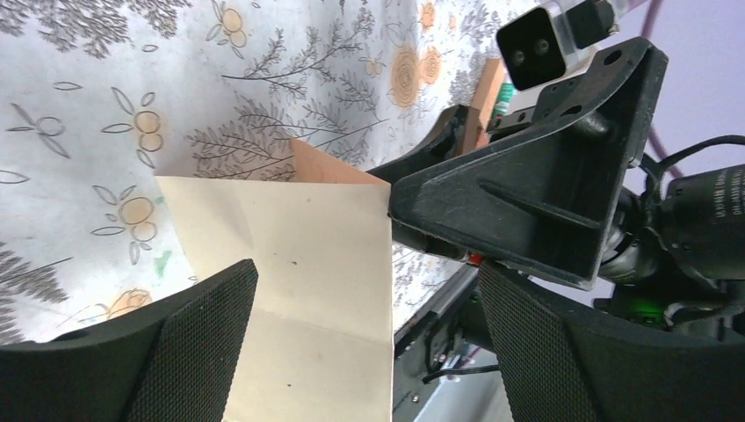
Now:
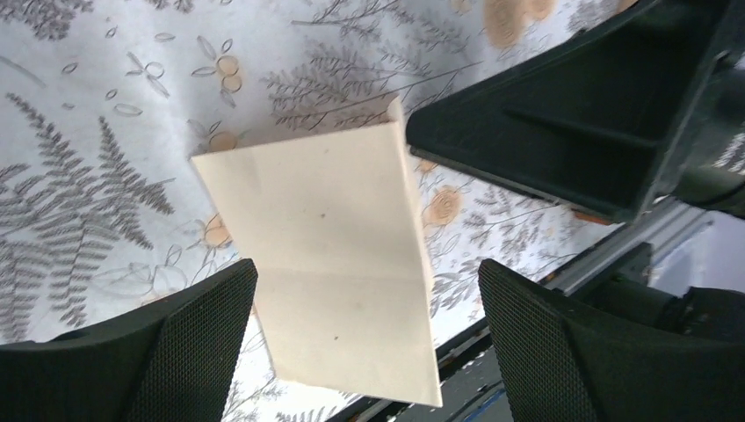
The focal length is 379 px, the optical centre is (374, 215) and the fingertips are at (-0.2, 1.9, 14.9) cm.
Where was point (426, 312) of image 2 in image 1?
[389, 375]
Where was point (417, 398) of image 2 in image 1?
out of view
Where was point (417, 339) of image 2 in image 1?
[375, 400]
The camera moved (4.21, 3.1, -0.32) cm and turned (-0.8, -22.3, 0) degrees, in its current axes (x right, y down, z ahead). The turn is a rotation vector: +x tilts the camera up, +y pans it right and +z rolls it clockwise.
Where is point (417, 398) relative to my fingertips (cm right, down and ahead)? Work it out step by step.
In image 1: out of view, so can't triangulate
Depth by eye ~ 18.6 cm
Right of the camera = (x - centre x) * depth / focal length = (417 - 374) * 18.6 / 379 = 2.1 cm
Down from the camera = (y - centre y) * depth / focal length = (398 - 215) * 18.6 / 379 = 9.0 cm
Offset = (right, down, depth) - fingertips = (2.1, 9.0, 18.6) - (-0.2, 1.9, 14.9) = (2.3, 7.1, 3.7) cm
Between the fingers? no
